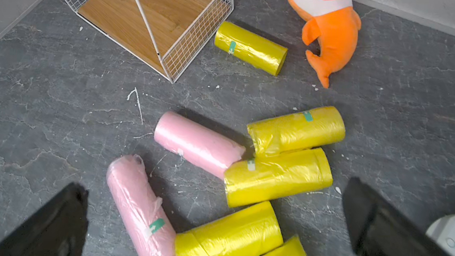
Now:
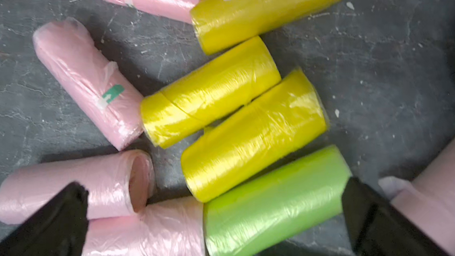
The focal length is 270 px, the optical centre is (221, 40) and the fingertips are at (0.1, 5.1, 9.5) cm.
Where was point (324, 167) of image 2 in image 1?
out of view
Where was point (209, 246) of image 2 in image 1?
out of view
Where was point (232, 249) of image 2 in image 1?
out of view
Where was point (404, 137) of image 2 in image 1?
out of view
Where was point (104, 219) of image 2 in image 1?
out of view
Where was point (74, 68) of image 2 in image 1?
[133, 198]
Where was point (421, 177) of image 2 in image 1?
out of view
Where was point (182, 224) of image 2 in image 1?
out of view
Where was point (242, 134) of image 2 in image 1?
out of view
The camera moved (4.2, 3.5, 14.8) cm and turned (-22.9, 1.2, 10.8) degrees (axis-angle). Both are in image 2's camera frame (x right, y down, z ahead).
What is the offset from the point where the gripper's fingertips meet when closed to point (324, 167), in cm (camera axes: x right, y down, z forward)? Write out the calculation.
In image 1: out of view, so can't triangulate
Depth by eye ~ 23.0 cm
Right of the camera ~ 8.7 cm
Down from the camera ~ 10.1 cm
Offset = (right, down, depth) - fingertips = (8.7, 10.1, 23.0) - (0.1, 5.1, 9.5) = (8.6, 5.0, 13.5) cm
Between the fingers? no
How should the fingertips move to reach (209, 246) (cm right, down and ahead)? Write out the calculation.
In image 1: out of view, so can't triangulate
Depth by eye ~ 22.8 cm
Right of the camera ~ -1.0 cm
Down from the camera ~ 16.2 cm
Offset = (right, down, depth) - fingertips = (-1.0, 16.2, 22.8) - (0.1, 5.1, 9.5) = (-1.1, 11.1, 13.3) cm
Between the fingers? no
